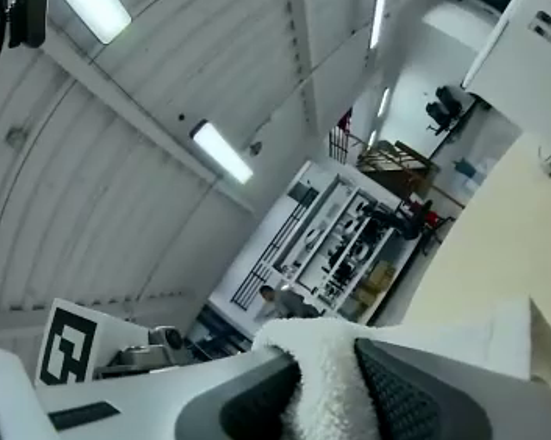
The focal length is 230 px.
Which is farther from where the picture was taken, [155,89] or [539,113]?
[155,89]

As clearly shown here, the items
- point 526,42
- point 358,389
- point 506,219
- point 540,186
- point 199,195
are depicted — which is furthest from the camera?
point 199,195

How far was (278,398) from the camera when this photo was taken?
0.077 meters

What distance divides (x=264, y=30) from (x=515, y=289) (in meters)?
2.800

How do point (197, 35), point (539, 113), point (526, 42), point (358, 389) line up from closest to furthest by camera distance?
point (358, 389) → point (526, 42) → point (539, 113) → point (197, 35)

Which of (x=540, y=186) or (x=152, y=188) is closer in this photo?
(x=540, y=186)

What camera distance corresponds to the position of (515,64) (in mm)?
175

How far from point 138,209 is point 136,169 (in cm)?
43.6

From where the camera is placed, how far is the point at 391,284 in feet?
9.770

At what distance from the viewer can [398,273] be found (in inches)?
116.52

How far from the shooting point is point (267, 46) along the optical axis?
7.381ft

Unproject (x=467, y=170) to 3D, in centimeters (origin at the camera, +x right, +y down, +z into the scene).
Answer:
(261.7, -72.4, 255.3)

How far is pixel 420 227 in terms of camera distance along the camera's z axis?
267.5 cm

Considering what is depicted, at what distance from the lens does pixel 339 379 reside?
0.252 ft

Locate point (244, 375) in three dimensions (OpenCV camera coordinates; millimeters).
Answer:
(-13, 53, 74)

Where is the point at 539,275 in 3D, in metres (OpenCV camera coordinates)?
(0.353, 0.078, 0.192)

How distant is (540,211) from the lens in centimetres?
24.1

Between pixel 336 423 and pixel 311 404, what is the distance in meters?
0.011

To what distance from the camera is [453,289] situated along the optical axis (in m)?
0.416

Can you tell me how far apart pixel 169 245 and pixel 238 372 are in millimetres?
3172

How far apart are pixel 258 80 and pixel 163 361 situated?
2855 mm

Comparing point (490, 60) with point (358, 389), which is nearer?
point (358, 389)

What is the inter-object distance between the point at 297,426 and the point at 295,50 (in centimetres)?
327.4
